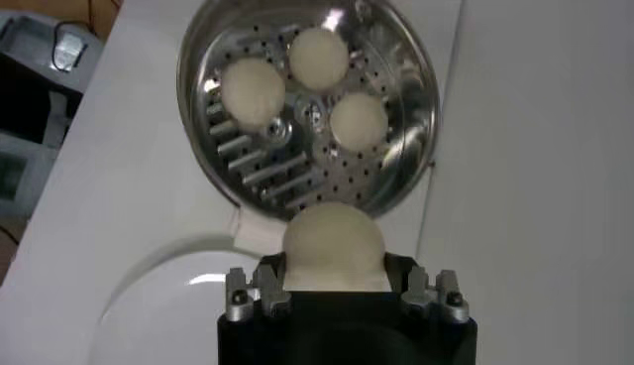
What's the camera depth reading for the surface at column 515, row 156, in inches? 26.1
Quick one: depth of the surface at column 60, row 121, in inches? 34.4
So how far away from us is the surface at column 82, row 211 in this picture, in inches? 18.1
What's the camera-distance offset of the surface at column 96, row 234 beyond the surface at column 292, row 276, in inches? 9.6
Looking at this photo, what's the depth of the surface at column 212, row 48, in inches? 15.1
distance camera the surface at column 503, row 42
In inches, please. 26.2
